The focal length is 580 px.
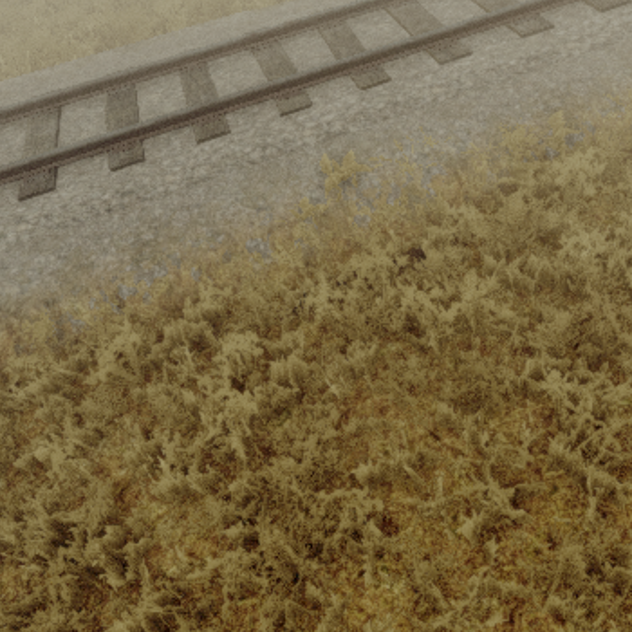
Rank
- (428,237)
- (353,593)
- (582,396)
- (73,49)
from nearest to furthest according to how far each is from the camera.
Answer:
(353,593) → (582,396) → (428,237) → (73,49)

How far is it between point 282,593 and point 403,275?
2.87 m

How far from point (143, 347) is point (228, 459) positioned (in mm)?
1518

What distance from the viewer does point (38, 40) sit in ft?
33.5

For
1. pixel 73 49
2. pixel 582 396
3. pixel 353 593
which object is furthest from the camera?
pixel 73 49

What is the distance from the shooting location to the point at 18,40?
11.0 metres

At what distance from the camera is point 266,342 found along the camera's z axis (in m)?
5.56

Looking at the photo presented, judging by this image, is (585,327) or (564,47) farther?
(564,47)

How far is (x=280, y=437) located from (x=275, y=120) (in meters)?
4.11

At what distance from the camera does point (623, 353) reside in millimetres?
4611

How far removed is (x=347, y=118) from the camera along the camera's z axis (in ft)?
22.8

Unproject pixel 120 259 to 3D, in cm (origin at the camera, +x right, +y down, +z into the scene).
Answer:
(-207, -65, 645)

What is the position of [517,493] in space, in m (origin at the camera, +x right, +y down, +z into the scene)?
(1.56, 1.33, 4.49)

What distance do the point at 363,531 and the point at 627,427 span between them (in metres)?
2.29

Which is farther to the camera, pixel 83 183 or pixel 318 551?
pixel 83 183

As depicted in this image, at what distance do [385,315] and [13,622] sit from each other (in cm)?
360

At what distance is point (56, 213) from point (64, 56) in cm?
460

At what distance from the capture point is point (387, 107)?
22.7 feet

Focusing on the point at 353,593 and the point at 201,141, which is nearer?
the point at 353,593

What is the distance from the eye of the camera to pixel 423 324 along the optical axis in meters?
5.40

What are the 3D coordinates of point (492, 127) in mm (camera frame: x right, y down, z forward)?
(2104, -2253, 6463)

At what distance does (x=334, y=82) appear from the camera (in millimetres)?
7381

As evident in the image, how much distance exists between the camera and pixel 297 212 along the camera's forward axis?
6372 mm
